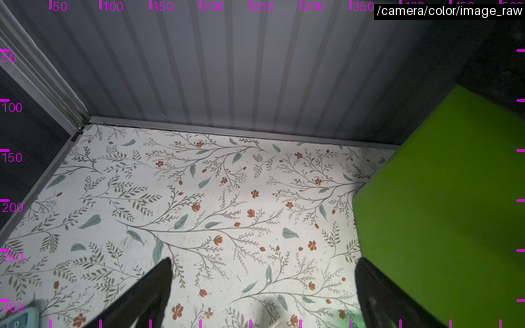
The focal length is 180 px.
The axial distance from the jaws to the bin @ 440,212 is 9.5 cm.
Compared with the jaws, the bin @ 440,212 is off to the right.
